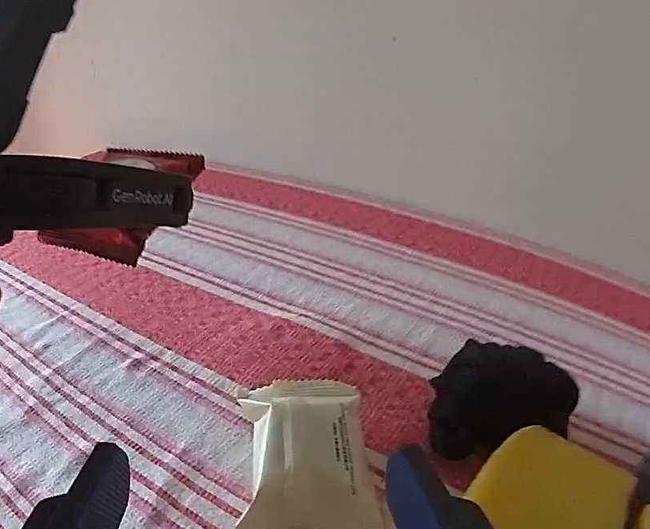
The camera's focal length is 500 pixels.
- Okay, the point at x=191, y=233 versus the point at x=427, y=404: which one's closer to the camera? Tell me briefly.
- The point at x=427, y=404, by the look of it.
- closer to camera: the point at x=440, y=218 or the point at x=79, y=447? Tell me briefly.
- The point at x=79, y=447, I think.
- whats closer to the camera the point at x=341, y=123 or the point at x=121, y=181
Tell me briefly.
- The point at x=121, y=181 is in front.
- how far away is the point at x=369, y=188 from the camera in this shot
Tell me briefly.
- Roughly 0.447 m from the viewpoint.
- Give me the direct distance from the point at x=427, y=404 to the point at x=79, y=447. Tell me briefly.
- I get 0.158 m.
